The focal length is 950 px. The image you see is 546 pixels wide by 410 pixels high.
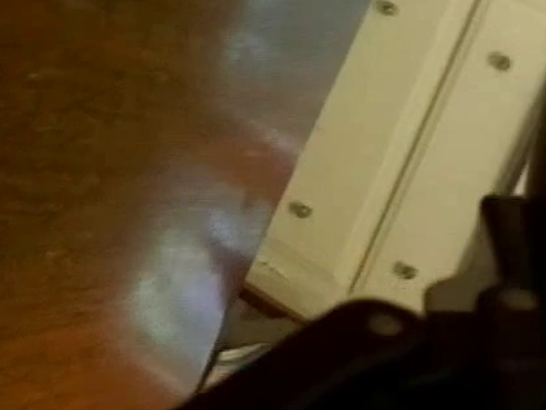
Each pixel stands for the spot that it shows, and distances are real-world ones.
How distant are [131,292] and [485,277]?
260 millimetres

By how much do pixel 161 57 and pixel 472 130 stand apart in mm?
1447

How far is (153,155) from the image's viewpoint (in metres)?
0.361

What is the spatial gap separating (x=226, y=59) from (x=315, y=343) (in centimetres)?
26.2

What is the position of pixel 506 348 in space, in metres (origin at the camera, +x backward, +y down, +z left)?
(-0.114, 0.017, -0.028)

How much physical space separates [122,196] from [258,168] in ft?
0.308

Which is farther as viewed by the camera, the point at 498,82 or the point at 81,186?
the point at 498,82

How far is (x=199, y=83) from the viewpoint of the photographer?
36.1 cm

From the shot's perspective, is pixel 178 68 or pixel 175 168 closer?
pixel 178 68

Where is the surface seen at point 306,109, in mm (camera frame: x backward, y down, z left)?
(-447, -45, -16)

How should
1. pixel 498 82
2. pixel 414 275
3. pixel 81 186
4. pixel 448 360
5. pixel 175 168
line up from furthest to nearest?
pixel 414 275 > pixel 498 82 > pixel 175 168 > pixel 81 186 > pixel 448 360

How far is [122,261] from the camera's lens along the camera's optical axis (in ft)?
1.249

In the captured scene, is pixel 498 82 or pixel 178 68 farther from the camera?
pixel 498 82

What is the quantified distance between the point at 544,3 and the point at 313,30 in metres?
1.338

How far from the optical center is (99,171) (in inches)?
13.36

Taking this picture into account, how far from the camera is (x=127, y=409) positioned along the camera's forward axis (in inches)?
17.55

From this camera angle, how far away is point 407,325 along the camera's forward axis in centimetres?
12.0

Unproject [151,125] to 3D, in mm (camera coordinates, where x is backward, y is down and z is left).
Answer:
(-350, -29, 44)

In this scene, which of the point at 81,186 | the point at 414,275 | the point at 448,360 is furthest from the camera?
the point at 414,275

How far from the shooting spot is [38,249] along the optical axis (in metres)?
0.332

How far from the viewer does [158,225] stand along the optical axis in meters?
0.389

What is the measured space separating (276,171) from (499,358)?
13.81 inches

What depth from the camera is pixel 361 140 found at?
5.955ft
